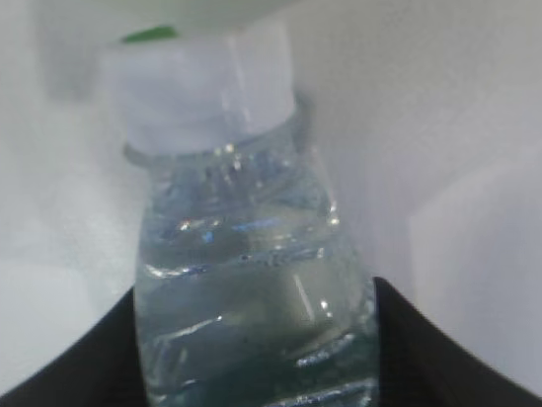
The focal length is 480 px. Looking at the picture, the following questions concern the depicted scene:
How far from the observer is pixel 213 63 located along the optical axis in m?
0.116

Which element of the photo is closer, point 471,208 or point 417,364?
point 417,364

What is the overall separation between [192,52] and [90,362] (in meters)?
0.071

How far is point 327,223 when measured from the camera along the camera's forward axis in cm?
13.6

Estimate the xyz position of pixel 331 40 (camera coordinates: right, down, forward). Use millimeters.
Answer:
(14, -39, 115)

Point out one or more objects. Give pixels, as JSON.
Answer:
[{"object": "bottle", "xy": [246, 280]}]

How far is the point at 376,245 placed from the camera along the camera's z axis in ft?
0.476

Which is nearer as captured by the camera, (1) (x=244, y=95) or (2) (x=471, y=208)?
(1) (x=244, y=95)

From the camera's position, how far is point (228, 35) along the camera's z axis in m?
0.113

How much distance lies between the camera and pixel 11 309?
14.1 cm

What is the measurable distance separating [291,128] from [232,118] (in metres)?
0.016

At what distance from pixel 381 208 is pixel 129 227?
0.071 metres

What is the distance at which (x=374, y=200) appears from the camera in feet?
0.452

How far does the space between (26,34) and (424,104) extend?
3.82 inches

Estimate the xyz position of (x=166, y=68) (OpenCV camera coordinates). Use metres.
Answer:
(-0.025, -0.032, 0.115)

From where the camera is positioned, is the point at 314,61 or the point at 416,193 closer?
the point at 314,61

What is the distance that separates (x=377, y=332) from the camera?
103 mm

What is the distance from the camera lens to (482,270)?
154 millimetres
